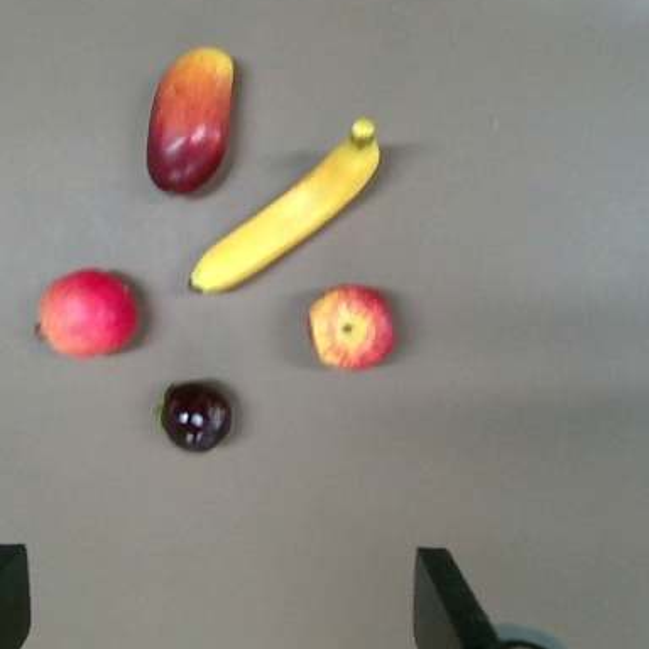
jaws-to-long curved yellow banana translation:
Right by 10mm, up by 105mm and forward by 380mm
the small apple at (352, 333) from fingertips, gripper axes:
Right by 80mm, up by 32mm and forward by 349mm
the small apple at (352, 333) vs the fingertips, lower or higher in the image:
Higher
